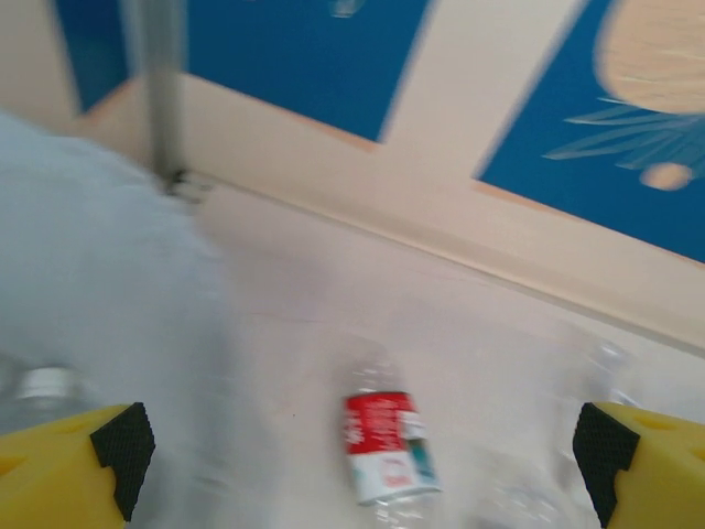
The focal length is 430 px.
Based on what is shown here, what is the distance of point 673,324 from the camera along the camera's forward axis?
0.641 m

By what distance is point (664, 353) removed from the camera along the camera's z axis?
0.615m

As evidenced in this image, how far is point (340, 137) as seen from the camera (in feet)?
1.742

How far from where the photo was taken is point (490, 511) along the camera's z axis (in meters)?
0.414

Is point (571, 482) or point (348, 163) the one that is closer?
point (571, 482)

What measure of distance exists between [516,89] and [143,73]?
410 mm

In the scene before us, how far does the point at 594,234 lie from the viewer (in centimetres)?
55.5

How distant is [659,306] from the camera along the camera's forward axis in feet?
2.039

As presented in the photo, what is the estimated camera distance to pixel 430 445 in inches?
17.32

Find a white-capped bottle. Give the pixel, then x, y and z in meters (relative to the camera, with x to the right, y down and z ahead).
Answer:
[45,386], at (-0.194, 0.077, 0.271)

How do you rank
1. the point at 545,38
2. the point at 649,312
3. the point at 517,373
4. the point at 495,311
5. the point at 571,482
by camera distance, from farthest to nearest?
the point at 649,312, the point at 495,311, the point at 517,373, the point at 571,482, the point at 545,38

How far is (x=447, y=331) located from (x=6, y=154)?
461 mm

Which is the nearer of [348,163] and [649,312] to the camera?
[348,163]

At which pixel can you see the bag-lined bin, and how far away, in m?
[99,298], 0.227 m

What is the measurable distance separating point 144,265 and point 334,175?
39.9 centimetres

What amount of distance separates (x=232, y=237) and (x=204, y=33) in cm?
23.2

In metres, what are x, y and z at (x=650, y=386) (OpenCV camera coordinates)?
(0.394, 0.162, 0.568)

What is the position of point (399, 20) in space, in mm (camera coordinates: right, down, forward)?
(45, -239, 423)

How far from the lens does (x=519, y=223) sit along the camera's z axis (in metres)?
0.567
